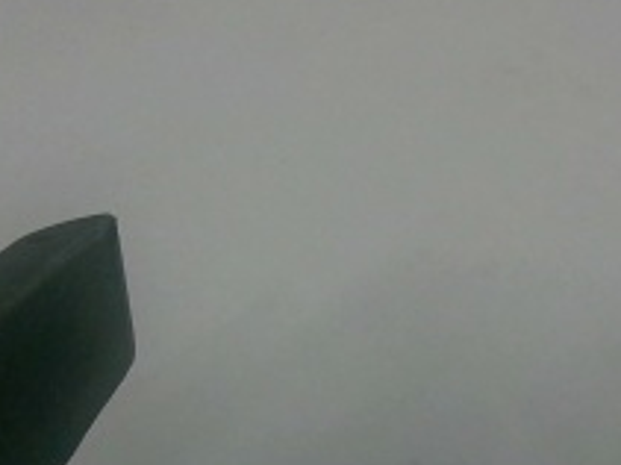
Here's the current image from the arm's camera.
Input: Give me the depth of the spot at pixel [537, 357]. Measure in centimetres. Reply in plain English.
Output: Around 14.6cm.
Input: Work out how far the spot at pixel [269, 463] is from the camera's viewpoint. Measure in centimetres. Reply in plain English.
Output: It's roughly 13.3cm from the lens.
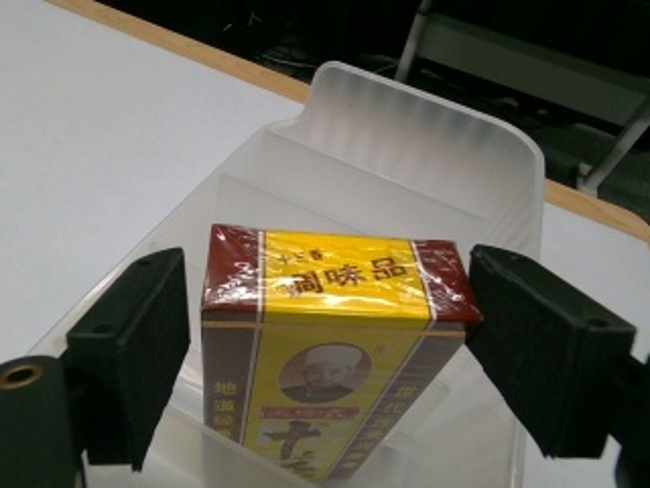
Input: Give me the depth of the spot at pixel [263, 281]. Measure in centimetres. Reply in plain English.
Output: Around 7.7cm.
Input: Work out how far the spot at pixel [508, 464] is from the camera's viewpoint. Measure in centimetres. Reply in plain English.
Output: It's roughly 12.0cm from the lens.
